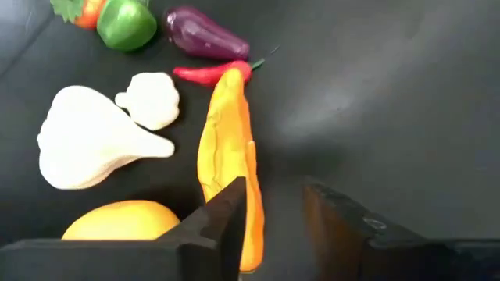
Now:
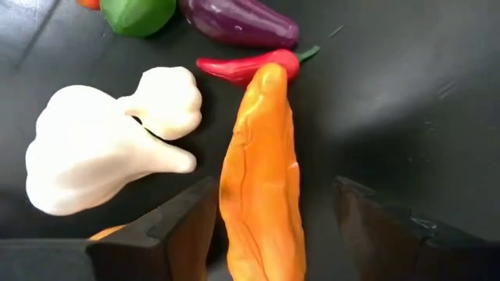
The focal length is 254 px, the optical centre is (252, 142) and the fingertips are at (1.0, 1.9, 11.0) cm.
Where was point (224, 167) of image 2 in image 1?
[201, 142]
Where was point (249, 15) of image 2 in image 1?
[215, 36]
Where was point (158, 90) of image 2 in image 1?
[146, 89]
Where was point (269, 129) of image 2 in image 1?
[233, 113]
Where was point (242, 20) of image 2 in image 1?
[210, 40]
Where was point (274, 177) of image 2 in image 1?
[238, 148]
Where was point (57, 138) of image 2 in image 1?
[65, 126]
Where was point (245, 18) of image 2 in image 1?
[212, 38]
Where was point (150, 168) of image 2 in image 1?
[138, 153]
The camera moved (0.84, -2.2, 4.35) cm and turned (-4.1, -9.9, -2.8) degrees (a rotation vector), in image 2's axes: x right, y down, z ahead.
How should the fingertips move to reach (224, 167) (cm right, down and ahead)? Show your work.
Same point in image 1: (201, 142)
Lens distortion: small
Without the rotation = (201, 142) rotated by (4.1, 9.9, 2.8) degrees = (246, 123)
Shift in y = 123 - 167 = -44 px
Pixels from centre = 123 - 142 = -19 px
Depth = (focal length * move down - pixels from centre * move ahead) / shift = (254 * (-2.2) - (-19) * 4.35) / (-44) = (-558.8 - (-82.65)) / (-44) = -476.15 / (-44) = 10.8 cm
Right of the camera = (x - centre x) * depth / focal length = (224 - 252) * 10.8 / 254 = -1.2 cm
Down from the camera = (y - centre y) * depth / focal length = (167 - 142) * 10.8 / 254 = 1.1 cm
Offset = (right, down, depth) - fingertips = (-1.2, 1.1, 10.8) - (1.0, 1.9, 11.0) = (-2.2, -0.8, -0.2) cm
Between the fingers? maybe
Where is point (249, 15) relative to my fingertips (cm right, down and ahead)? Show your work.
Same point in image 1: (215, 36)
Lens distortion: small
Without the rotation = (215, 36) rotated by (4.1, 9.9, 2.8) degrees = (264, 14)
Shift in x = 264 - 249 = 15 px
Pixels from centre = 264 - 252 = 12 px
Depth = (focal length * move right - pixels from centre * move ahead) / shift = (254 * 0.84 - 12 * 4.35) / 15 = (213.36 - 52.2) / 15 = 161.16 / 15 = 10.7 cm
Right of the camera = (x - centre x) * depth / focal length = (249 - 252) * 10.7 / 254 = -0.1 cm
Down from the camera = (y - centre y) * depth / focal length = (15 - 142) * 10.7 / 254 = -5.3 cm
Offset = (right, down, depth) - fingertips = (-0.1, -5.3, 10.7) - (1.0, 1.9, 11.0) = (-1.1, -7.2, -0.3) cm
Between the fingers? no
